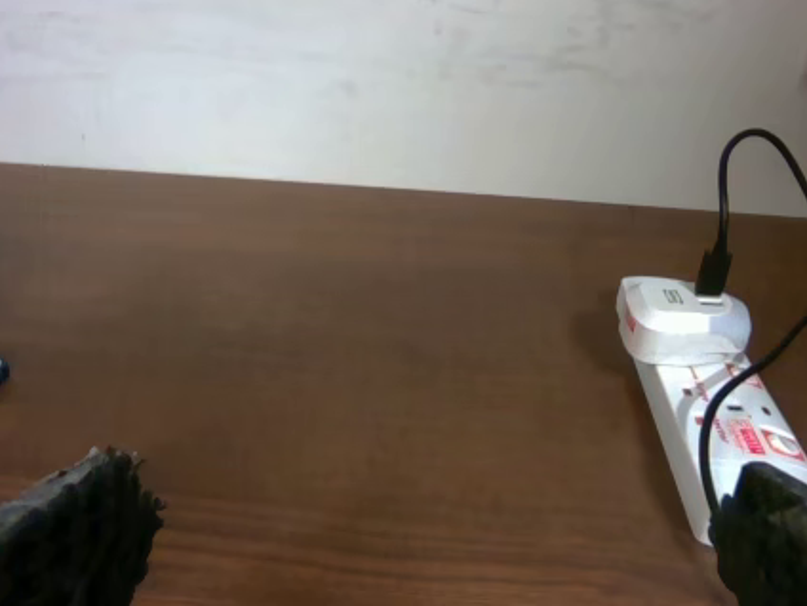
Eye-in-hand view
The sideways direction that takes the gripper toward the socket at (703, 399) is right.
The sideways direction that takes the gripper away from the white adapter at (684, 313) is left.
